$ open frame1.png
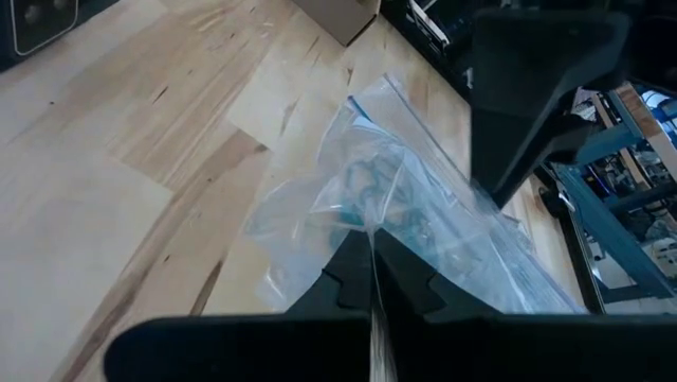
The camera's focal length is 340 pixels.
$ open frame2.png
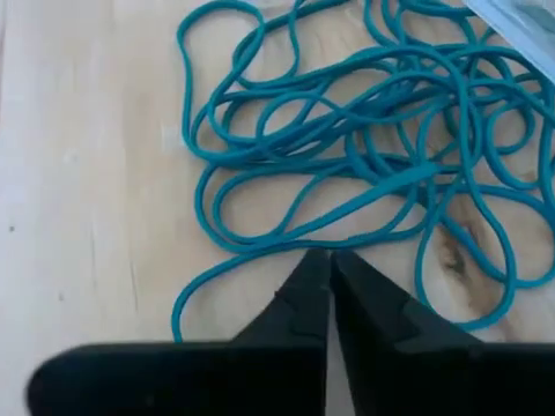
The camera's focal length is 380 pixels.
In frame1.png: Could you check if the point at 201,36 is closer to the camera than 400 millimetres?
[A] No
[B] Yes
[B] Yes

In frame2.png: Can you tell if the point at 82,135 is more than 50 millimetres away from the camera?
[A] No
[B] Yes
[B] Yes

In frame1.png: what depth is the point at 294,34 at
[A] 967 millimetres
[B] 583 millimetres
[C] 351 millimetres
[C] 351 millimetres

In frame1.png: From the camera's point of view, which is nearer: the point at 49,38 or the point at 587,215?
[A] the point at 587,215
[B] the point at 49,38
[B] the point at 49,38

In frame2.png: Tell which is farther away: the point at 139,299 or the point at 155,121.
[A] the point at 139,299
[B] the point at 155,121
[B] the point at 155,121

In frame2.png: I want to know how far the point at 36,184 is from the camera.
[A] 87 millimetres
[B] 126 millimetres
[B] 126 millimetres

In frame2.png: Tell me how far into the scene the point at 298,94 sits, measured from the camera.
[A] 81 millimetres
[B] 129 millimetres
[B] 129 millimetres

